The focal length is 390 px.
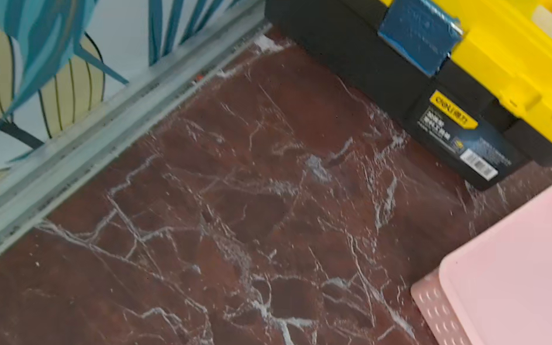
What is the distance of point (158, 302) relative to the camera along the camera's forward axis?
1.114 feet

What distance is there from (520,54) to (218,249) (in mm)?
305

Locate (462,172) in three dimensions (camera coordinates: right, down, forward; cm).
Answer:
(21.9, 0.0, 42.8)

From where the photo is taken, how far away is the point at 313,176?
41.0 cm

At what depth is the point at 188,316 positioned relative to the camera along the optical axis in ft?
1.109

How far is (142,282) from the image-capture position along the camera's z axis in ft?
1.131

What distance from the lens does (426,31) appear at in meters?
0.332

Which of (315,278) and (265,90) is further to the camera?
(265,90)

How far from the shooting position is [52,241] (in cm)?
34.9

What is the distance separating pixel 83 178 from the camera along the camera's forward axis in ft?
1.230

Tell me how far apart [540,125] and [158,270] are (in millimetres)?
349

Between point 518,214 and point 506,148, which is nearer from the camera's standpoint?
point 518,214

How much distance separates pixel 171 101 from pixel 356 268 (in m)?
0.239

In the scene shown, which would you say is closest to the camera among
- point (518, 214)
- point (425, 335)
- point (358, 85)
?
point (518, 214)

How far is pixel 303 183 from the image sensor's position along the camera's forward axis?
0.405 metres

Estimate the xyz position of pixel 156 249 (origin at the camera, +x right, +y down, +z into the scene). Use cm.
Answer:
(-9.6, 6.2, 35.7)

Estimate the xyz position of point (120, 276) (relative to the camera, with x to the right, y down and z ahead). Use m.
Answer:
(-0.119, 0.079, 0.345)

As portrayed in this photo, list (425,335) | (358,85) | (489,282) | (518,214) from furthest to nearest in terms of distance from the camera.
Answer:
(358,85)
(489,282)
(425,335)
(518,214)

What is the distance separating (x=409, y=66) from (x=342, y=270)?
201 millimetres

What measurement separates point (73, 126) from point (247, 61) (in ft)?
0.587

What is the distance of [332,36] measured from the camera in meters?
0.426

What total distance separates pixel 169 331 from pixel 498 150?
1.130 ft

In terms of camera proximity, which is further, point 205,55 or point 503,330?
point 205,55
